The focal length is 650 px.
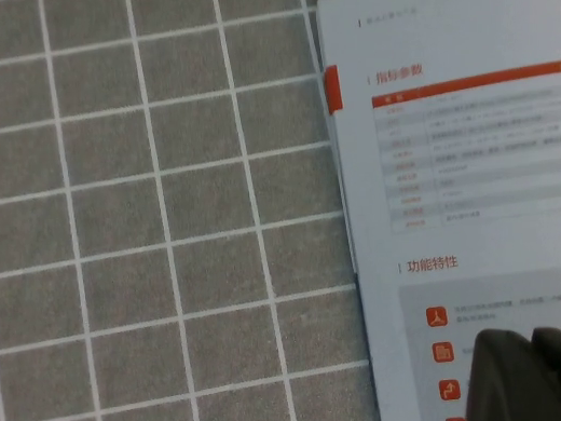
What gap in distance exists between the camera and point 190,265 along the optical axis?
14.59 inches

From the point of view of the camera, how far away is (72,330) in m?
0.36

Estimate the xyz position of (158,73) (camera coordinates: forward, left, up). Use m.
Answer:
(0.397, 0.075, 0.083)

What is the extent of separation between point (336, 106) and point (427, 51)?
6.0cm

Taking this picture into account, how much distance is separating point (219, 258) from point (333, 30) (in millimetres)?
154

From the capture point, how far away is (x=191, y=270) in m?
0.37

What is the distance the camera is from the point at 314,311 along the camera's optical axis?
365mm

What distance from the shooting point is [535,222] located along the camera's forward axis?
0.35m

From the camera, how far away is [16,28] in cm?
40.4

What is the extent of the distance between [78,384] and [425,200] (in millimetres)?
216

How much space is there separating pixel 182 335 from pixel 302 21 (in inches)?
8.04

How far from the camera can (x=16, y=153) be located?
1.263 ft

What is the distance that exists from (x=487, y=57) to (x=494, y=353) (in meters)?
0.30

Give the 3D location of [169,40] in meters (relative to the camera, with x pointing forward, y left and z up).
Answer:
(0.403, 0.068, 0.105)

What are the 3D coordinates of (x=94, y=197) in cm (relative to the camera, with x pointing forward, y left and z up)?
(37.9, 10.9, 0.8)

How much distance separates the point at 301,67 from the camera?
0.40 m

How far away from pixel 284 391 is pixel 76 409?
11.3cm

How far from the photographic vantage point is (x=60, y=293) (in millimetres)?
367
